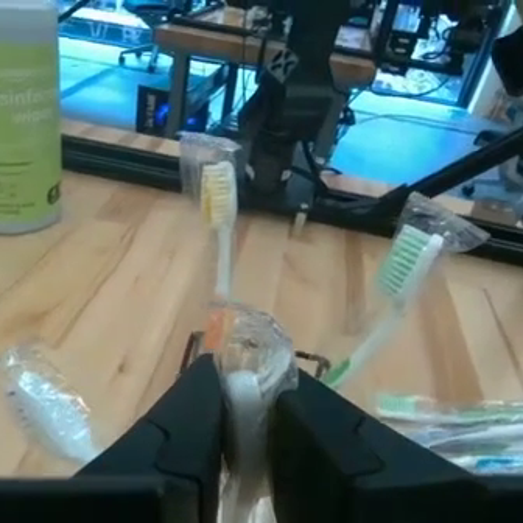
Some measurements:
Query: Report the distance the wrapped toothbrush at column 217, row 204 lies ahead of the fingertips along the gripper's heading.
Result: 13.9 cm
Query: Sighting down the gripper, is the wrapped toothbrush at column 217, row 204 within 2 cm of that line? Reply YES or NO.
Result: YES
